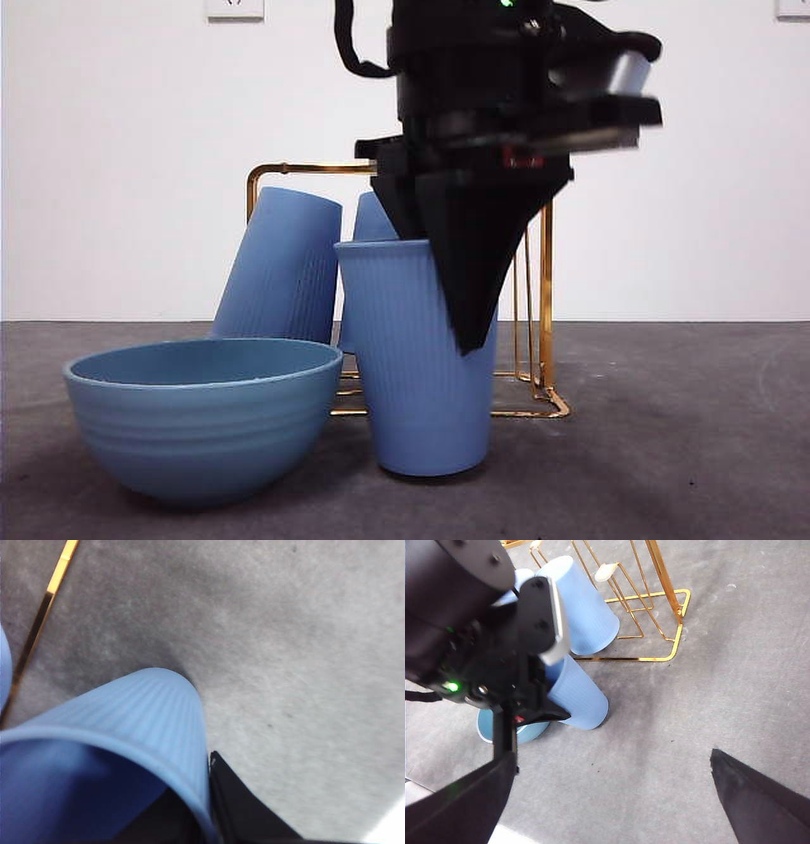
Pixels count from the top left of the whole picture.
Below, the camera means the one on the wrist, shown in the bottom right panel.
Estimate the left/right move needed to align the gripper with the cup seen at (578, 698). (in m) -> 0.037 to the left
Compute the depth of the cup seen at (578, 698) in camera coordinates. (in m) Digits only. -> 0.309
